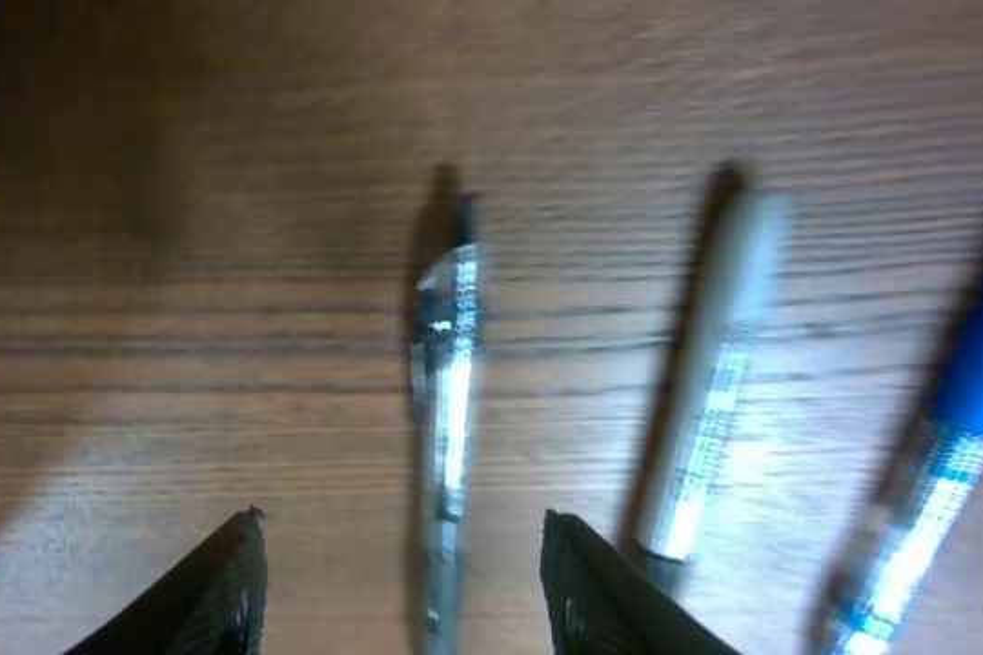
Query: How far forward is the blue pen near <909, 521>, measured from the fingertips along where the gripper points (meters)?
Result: 0.039
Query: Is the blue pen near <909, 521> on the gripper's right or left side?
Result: right
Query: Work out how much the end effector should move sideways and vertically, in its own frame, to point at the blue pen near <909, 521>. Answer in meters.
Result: right by 0.122, down by 0.032
